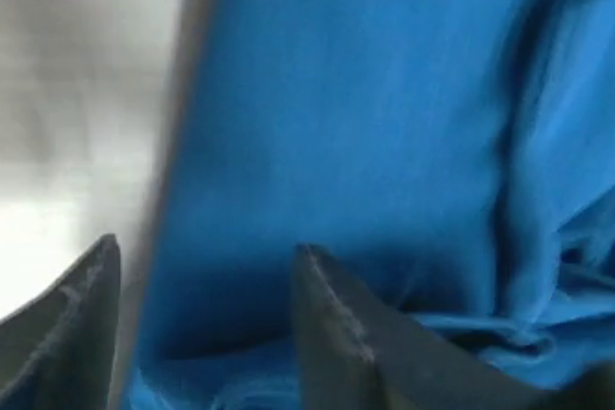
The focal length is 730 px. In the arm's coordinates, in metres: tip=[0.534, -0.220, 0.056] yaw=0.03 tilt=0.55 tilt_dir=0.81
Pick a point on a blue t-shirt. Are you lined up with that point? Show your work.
Blue t-shirt: pixel (512, 49)
Spot straight below the gripper: (166, 183)
Error right in the picture ≈ 0.091 m
Error up in the picture ≈ 0.022 m
Picture right, in the arm's axes = (cos(yaw), sin(yaw)) = (cos(0.03), sin(0.03)) = (1.000, 0.030)
Picture up, in the arm's axes = (-sin(yaw), cos(yaw)) = (-0.030, 1.000)
Move = error right * picture right + error up * picture up = 0.091 * (1.000, 0.030) + 0.022 * (-0.030, 1.000) = (0.090, 0.025) m
Target = tip + move = (0.534, -0.220) + (0.090, 0.025) = (0.624, -0.195) m
Distance to move = sqrt(0.090^2 + 0.025^2) = 0.093 m
Lined up (within 0.02 m)? 0.093 >= 0.02, so no
